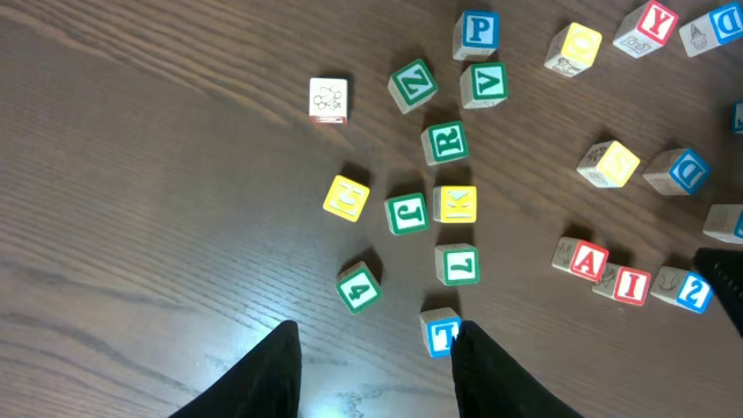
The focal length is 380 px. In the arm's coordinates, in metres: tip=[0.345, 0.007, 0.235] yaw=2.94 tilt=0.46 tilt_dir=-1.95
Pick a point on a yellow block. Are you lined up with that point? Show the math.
Yellow block: at (344, 201)
Where the gripper would land: (348, 246)
Offset right in the picture ≈ -0.005 m
Offset up in the picture ≈ 0.039 m
Picture right, in the arm's axes = (cos(yaw), sin(yaw)) = (cos(2.94), sin(2.94)) = (-0.980, 0.200)
Picture up, in the arm's axes = (-sin(yaw), cos(yaw)) = (-0.200, -0.980)
Move = offset right × picture right + offset up × picture up = -0.005 × (-0.980, 0.200) + 0.039 × (-0.200, -0.980) = (-0.003, -0.039) m
Goal = tip + move = (0.345, 0.007) + (-0.003, -0.039) = (0.342, -0.032) m
Distance to move = √((-0.003)² + (-0.039)²) = 0.039 m
Lined up (within 0.02 m)? 0.039 ≥ 0.02, so no
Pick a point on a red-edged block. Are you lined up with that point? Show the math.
Red-edged block: at (592, 256)
Where the gripper would land: (348, 246)
Offset right in the picture ≈ 0.209 m
Offset up in the picture ≈ -0.004 m
Picture right, in the arm's axes = (cos(yaw), sin(yaw)) = (cos(2.94), sin(2.94)) = (-0.980, 0.200)
Picture up, in the arm's axes = (-sin(yaw), cos(yaw)) = (-0.200, -0.980)
Move = offset right × picture right + offset up × picture up = 0.209 × (-0.980, 0.200) + (-0.004) × (-0.200, -0.980) = (-0.204, 0.046) m
Goal = tip + move = (0.345, 0.007) + (-0.204, 0.046) = (0.141, 0.053) m
Distance to move = √((-0.204)² + 0.046²) = 0.209 m
Lined up (within 0.02 m)? 0.209 ≥ 0.02, so no
